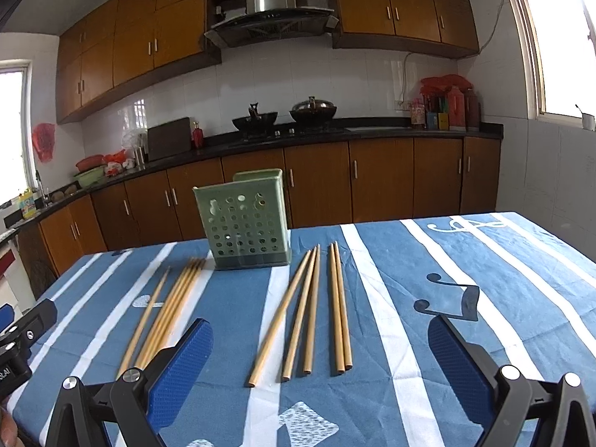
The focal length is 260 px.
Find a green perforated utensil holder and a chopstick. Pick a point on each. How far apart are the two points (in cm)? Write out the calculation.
Green perforated utensil holder: at (243, 217), depth ≈ 37.1 cm
Chopstick: at (269, 338), depth ≈ 26.4 cm
Offset in the image plane ≈ 15.4 cm
Depth offset = 37.1 - 26.4 = 10.7 cm
Distance = sqrt(offset in the image plane^2 + depth offset^2) = sqrt(15.4^2 + 10.7^2) = 18.8 cm
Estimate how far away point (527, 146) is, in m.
1.208
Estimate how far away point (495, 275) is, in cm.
32.9
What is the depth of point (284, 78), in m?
1.691
